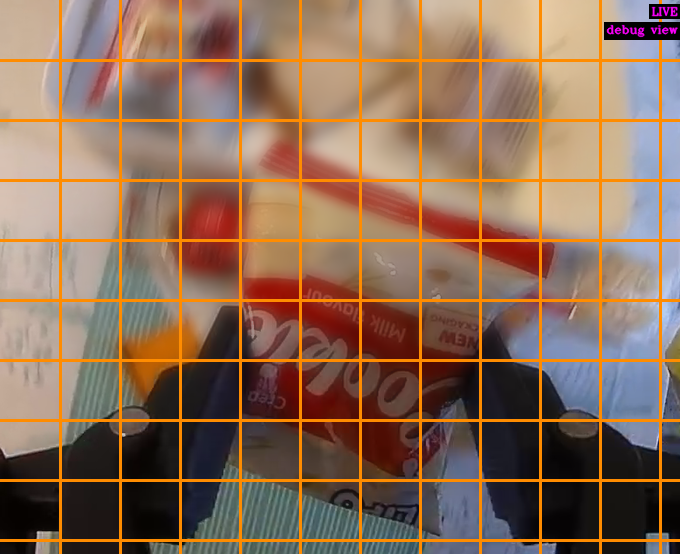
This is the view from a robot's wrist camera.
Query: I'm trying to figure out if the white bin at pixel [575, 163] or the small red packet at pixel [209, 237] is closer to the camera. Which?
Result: small red packet
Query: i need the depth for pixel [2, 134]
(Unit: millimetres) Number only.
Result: 269
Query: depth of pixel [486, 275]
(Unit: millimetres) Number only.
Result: 114
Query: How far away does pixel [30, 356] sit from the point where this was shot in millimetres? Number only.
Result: 269
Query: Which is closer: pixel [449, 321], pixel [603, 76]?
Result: pixel [449, 321]
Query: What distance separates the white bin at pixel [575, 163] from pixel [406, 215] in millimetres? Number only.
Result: 257
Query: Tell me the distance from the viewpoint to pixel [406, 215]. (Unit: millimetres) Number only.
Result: 116
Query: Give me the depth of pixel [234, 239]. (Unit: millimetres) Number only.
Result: 274
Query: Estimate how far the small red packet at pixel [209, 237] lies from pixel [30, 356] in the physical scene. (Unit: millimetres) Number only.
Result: 128
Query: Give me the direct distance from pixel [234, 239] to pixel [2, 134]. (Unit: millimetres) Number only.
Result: 160
